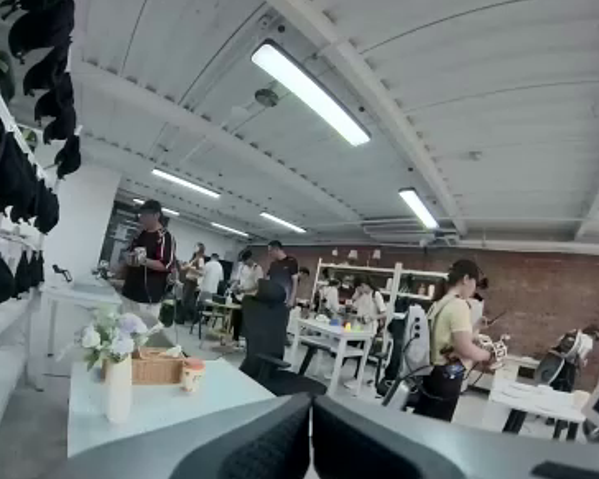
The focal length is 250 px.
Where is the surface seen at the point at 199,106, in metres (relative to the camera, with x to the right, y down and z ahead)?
(-1.167, -1.593, 2.726)

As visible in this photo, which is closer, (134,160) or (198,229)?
(134,160)

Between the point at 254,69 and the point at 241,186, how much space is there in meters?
2.98

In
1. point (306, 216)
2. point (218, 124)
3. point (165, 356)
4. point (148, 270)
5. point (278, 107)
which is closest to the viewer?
point (165, 356)

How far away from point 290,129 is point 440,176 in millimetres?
1960

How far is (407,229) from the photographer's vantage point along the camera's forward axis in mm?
4562

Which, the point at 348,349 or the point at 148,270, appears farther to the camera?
the point at 348,349

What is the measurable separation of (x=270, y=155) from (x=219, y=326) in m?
3.07

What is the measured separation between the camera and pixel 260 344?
1.72 m

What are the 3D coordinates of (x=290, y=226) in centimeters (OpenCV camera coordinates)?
(-19.3, -28.2, 527.4)

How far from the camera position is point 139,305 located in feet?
7.02

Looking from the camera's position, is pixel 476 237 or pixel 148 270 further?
pixel 476 237

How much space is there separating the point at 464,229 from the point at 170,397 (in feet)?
15.72

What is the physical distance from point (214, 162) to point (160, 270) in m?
2.49

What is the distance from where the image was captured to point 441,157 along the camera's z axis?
2637 millimetres

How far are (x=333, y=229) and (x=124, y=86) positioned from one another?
4375 millimetres

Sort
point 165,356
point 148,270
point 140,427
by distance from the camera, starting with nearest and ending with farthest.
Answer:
point 140,427 < point 165,356 < point 148,270

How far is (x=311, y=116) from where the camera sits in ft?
8.49

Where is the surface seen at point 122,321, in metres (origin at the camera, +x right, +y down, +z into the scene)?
(-0.467, 0.203, 0.555)

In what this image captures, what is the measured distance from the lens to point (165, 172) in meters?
3.82

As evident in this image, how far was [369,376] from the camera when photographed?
3.39 metres

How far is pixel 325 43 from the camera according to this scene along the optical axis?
151.0cm

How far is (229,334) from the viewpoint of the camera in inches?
156.83
